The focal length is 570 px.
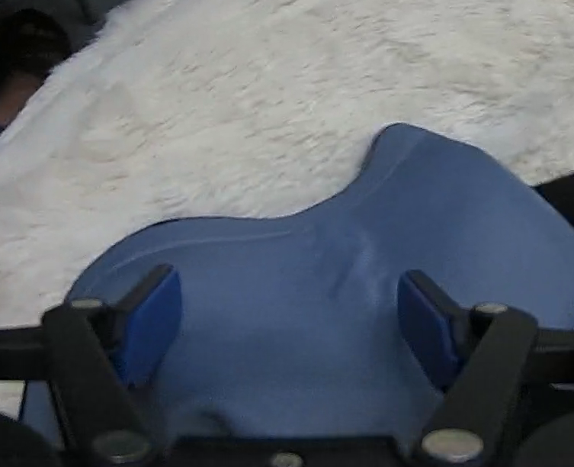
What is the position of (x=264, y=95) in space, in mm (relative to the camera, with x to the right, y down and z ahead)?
(-11, -67, 267)

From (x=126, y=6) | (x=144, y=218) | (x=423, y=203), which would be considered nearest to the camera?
(x=423, y=203)

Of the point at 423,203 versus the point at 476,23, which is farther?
the point at 476,23

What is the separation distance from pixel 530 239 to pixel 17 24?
793 millimetres

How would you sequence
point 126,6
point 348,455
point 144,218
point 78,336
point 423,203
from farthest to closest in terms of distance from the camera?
point 126,6
point 144,218
point 423,203
point 78,336
point 348,455

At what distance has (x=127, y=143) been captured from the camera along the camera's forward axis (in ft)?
0.849

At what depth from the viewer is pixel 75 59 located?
0.348 metres

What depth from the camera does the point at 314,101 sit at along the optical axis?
0.873 ft

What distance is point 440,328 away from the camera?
103mm

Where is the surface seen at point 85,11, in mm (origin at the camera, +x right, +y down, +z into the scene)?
(-428, -455, 1067)

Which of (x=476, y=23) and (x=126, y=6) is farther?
(x=126, y=6)

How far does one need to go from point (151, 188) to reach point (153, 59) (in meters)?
0.080

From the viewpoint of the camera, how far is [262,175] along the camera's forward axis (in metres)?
0.253

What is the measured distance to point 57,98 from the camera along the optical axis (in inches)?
11.82

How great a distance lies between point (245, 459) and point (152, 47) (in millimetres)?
270

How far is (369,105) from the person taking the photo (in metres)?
0.265

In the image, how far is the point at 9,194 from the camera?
25.6 centimetres

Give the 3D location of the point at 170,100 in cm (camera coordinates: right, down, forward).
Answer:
(-5.8, -6.5, 26.8)

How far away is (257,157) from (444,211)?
10.6 centimetres

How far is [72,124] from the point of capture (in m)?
0.273

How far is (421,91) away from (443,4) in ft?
0.197

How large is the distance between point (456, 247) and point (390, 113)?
0.376 ft

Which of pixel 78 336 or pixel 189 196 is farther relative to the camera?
pixel 189 196
